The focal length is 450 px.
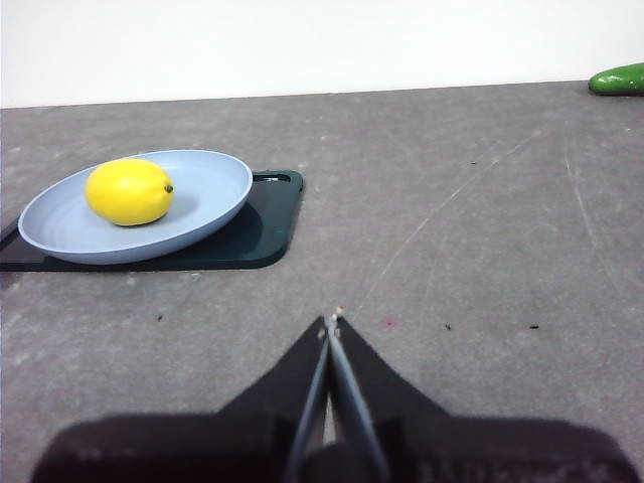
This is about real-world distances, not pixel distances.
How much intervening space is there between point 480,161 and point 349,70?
0.332 metres

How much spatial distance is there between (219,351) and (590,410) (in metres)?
0.213

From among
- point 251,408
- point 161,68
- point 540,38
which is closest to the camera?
point 251,408

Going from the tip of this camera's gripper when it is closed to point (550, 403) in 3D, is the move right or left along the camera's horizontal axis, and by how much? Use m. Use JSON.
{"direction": "right", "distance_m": 0.116}

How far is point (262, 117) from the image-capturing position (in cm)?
66.5

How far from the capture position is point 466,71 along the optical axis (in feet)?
2.351

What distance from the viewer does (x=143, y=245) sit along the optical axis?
345mm

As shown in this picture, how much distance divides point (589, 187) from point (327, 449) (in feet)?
1.381

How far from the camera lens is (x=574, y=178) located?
0.443 metres

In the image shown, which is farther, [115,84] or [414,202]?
[115,84]

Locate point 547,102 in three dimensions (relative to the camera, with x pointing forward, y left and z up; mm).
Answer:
(631, -301, 191)

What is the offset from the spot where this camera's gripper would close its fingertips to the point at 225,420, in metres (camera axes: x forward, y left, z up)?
(-0.066, 0.014, 0.007)

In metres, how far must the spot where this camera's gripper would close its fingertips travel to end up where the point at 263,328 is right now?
0.189

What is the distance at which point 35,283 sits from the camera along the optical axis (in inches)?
14.31

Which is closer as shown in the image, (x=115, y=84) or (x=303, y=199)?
(x=303, y=199)

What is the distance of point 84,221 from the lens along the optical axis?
417mm

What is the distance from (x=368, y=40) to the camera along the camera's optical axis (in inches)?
27.71

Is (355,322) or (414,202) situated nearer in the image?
(355,322)

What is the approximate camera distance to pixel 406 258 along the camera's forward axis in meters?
0.357

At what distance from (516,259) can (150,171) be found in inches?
12.11

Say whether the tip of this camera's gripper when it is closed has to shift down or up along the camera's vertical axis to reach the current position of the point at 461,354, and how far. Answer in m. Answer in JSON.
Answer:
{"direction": "down", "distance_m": 0.039}

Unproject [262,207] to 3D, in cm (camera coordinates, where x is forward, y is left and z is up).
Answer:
(43.2, 6.5, 3.1)

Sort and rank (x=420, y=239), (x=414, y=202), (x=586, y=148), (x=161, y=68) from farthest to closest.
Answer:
1. (x=161, y=68)
2. (x=586, y=148)
3. (x=414, y=202)
4. (x=420, y=239)

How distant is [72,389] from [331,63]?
1.992ft

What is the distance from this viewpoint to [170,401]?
0.260 meters

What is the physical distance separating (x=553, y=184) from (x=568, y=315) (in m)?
0.186

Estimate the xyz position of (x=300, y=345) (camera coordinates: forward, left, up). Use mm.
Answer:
(107, 7, -25)
